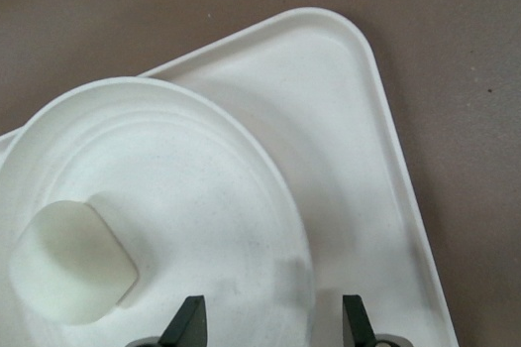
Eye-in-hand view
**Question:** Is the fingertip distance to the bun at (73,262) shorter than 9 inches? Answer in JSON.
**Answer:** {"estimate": true}

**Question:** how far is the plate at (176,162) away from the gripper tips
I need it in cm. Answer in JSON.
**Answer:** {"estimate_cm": 9.1}

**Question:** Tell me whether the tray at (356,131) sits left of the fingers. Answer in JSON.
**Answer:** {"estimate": false}

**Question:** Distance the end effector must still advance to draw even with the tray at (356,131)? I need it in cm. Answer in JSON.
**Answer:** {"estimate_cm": 2.3}

